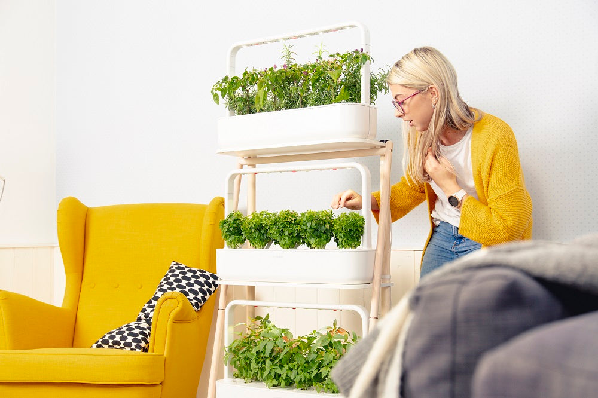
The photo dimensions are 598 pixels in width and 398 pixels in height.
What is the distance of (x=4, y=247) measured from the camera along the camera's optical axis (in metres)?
3.06

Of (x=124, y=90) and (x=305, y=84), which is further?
(x=124, y=90)

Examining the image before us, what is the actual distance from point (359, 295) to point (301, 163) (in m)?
0.61

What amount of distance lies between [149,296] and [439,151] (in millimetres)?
1438

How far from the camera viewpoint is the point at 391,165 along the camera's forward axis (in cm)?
231

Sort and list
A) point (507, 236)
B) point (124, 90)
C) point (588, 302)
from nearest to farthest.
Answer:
point (588, 302), point (507, 236), point (124, 90)

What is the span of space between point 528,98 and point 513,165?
510 millimetres

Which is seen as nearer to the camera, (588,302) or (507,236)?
(588,302)

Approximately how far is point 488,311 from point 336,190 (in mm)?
2077

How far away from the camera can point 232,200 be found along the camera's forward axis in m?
2.38

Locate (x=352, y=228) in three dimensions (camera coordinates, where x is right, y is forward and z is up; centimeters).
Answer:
(18, 201, -10)

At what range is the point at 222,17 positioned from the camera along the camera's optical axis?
2.91 m

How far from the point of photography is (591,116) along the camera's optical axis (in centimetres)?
210

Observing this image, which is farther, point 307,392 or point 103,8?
point 103,8

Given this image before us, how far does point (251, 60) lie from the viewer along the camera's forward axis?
2.83 meters

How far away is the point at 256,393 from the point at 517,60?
1555 millimetres

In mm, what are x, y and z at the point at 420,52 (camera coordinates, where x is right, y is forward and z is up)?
(397, 1959, 481)

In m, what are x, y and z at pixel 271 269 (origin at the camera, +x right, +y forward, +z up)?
(-0.10, 2.10, -0.25)

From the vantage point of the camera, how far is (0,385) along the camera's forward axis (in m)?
2.13

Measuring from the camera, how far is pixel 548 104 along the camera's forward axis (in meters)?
2.17

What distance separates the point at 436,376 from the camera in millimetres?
511

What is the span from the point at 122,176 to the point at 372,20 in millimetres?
1517

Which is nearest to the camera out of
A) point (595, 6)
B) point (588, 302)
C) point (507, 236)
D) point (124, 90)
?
point (588, 302)
